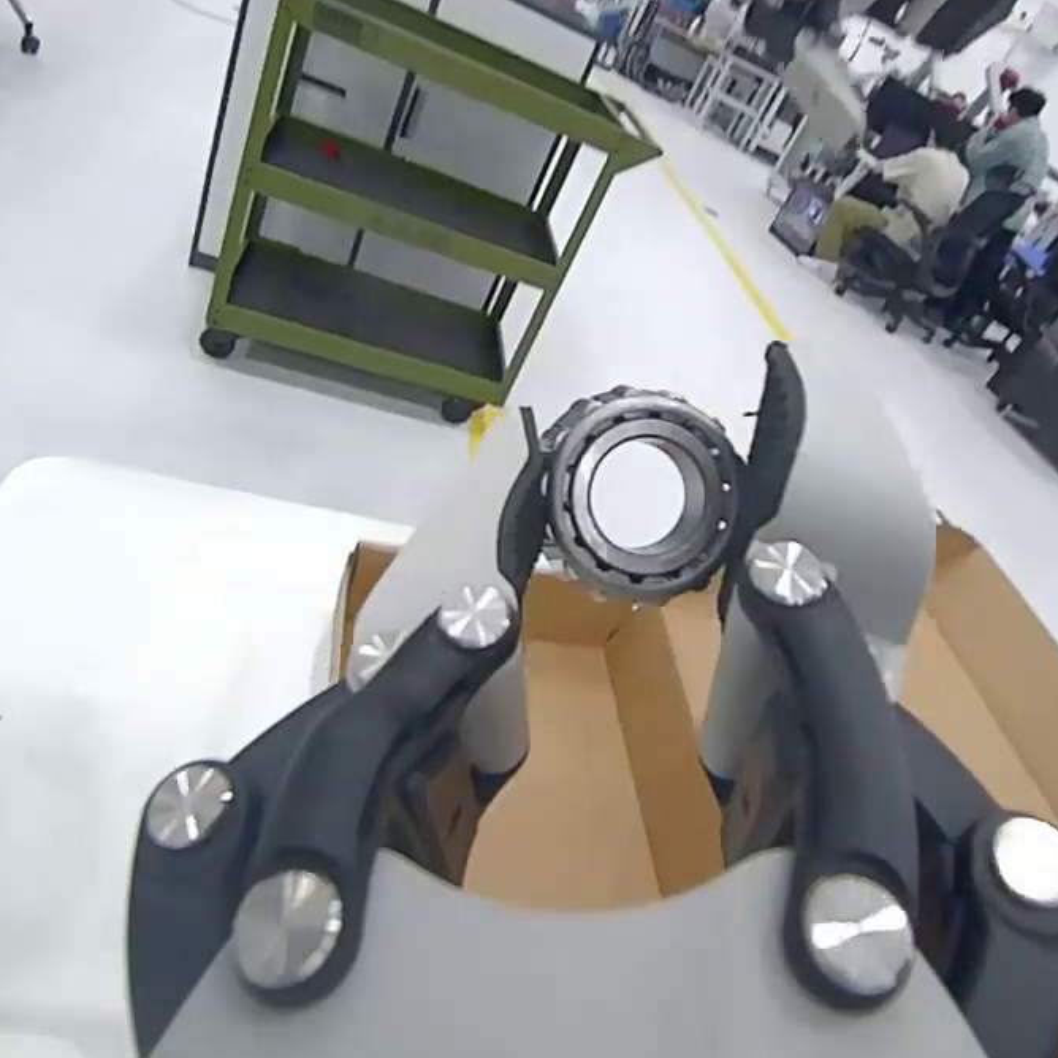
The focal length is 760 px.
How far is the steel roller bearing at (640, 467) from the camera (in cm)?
12.0
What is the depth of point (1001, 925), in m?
0.06
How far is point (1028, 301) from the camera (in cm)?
364.9
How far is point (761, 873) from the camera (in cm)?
6.2
